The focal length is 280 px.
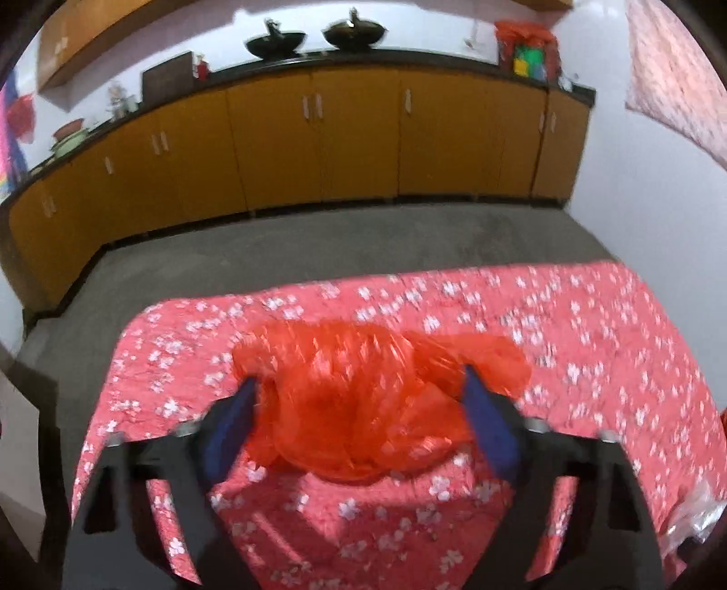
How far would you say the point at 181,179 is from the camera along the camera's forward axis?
108.0 cm

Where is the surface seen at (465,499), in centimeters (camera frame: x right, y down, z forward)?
(4.8, 9.6, 9.9)

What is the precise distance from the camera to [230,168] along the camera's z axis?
110.4cm

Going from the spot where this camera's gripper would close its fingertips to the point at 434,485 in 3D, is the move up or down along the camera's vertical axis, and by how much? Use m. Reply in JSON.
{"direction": "down", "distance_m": 0.055}

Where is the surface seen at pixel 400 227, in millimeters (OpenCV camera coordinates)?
(166, -304, 1224)

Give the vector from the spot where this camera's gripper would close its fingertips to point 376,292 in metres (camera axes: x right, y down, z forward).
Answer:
(0.010, -0.036, 0.072)

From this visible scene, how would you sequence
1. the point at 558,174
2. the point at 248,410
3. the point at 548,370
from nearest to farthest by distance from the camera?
the point at 248,410, the point at 548,370, the point at 558,174

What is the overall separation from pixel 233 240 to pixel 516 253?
1.279 metres

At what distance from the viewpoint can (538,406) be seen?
5.11 inches

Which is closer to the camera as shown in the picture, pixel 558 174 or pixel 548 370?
pixel 548 370

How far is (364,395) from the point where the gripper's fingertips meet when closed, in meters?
0.045

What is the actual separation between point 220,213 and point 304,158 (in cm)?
51.7

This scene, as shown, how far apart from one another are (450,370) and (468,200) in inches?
60.57

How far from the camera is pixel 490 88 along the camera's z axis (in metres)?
0.930

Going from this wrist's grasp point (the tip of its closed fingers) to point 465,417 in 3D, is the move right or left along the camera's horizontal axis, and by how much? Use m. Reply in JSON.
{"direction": "right", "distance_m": 0.038}

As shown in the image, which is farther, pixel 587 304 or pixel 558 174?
pixel 558 174

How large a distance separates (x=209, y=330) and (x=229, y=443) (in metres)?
0.133

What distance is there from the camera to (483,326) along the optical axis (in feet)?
0.576

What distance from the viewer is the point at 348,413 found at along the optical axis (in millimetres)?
87

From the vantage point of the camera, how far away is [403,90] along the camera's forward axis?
95.5 centimetres

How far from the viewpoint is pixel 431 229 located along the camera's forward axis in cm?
120.2

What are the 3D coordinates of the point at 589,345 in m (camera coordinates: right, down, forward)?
(0.168, 0.038, 0.155)

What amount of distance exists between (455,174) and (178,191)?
1.399 m

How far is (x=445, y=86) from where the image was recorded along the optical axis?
94.0cm

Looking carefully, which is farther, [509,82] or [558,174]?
[558,174]

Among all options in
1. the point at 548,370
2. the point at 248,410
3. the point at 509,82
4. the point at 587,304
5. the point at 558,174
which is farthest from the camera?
the point at 558,174

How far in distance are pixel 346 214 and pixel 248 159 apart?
545mm
